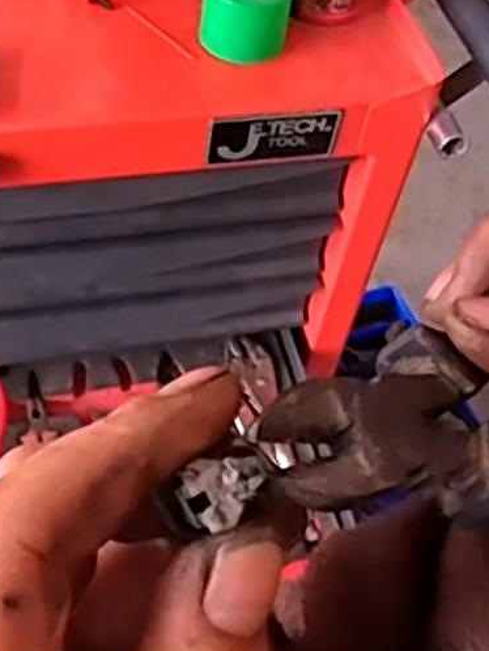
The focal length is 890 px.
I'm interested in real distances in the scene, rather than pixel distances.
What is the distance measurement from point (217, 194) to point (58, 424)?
28.5cm

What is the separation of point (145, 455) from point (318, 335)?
0.750 metres

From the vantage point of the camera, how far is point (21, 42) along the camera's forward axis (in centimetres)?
62.1

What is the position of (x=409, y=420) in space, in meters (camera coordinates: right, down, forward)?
(0.031, 0.018, 0.171)

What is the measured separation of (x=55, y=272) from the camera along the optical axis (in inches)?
28.30

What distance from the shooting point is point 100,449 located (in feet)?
0.468

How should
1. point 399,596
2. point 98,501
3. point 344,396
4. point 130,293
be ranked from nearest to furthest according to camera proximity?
point 98,501 < point 344,396 < point 399,596 < point 130,293

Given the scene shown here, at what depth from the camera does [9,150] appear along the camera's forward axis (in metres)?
0.597

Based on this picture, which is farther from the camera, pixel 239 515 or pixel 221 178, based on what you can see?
pixel 221 178

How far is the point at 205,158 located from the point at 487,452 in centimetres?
49.5

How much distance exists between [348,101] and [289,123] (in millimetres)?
45

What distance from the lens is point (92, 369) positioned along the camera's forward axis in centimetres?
87.6

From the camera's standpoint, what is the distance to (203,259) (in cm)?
77.3

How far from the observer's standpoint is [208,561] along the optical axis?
0.145 meters

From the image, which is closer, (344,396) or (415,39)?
(344,396)

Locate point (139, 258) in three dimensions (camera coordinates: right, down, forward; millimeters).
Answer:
(-89, -57, 747)

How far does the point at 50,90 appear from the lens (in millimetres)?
604

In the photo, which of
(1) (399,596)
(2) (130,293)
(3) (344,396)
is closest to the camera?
(3) (344,396)

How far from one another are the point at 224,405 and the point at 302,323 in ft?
2.416

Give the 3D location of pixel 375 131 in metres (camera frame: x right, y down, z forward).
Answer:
(0.098, -0.145, 0.667)

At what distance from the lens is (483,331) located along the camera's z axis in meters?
0.178

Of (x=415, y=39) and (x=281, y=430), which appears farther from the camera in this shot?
(x=415, y=39)

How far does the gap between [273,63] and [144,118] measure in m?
0.114
